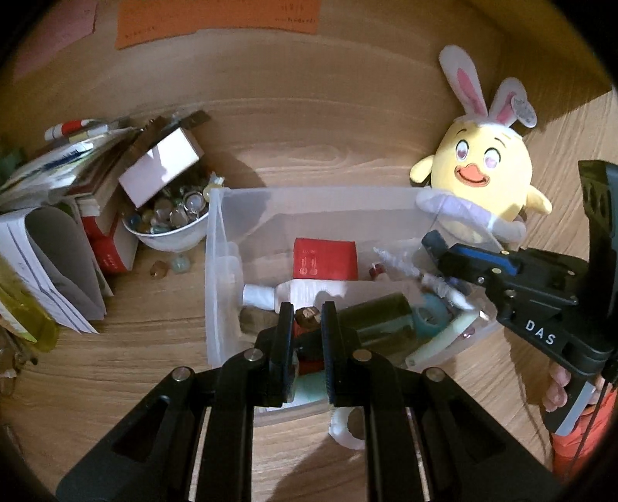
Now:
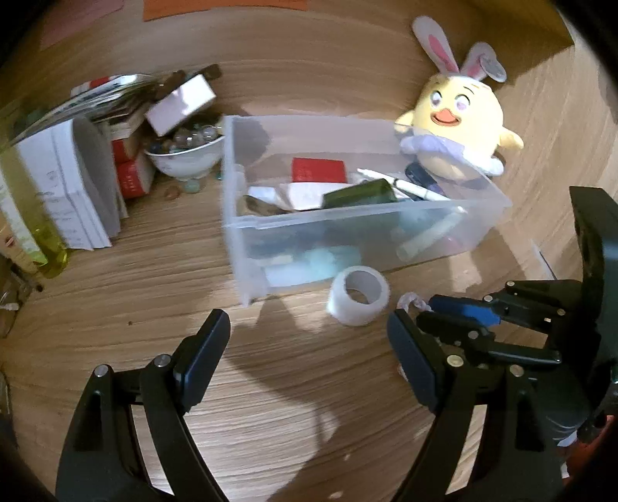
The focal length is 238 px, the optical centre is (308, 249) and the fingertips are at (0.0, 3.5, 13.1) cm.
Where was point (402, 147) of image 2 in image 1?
[419, 204]
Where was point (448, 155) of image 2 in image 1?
[471, 222]
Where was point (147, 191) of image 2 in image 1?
[130, 268]
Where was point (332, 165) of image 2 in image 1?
[341, 249]
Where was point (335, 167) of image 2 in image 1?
[345, 251]
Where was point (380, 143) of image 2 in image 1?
[396, 212]
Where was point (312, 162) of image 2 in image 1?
[317, 246]
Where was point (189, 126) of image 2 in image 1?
[174, 190]
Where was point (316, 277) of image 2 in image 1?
[319, 398]
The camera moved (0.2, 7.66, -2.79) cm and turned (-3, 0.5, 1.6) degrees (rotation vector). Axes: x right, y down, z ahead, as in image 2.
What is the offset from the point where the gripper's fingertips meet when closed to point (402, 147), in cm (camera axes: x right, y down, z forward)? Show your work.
Match in image 1: (419, 204)
Lens distortion: too large to triangulate
Depth by eye: about 28.2 cm
Right of the camera: about 12.6 cm
Down from the camera: about -13.8 cm
From the fingertips = (right, down, depth) - fingertips = (12.6, -13.8, 28.2) - (0.0, 3.5, 13.1) = (12.6, -17.3, 15.1) cm
Between the fingers? no
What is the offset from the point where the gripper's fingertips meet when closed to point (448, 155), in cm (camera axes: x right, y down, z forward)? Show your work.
Match in image 1: (471, 222)
Lens distortion: too large to triangulate
Depth by eye: about 24.7 cm
Right of the camera: about 17.8 cm
Down from the camera: about -12.0 cm
From the fingertips = (right, down, depth) - fingertips = (17.8, -12.0, 24.7) - (0.0, 3.5, 13.1) = (17.8, -15.5, 11.6) cm
Between the fingers? no
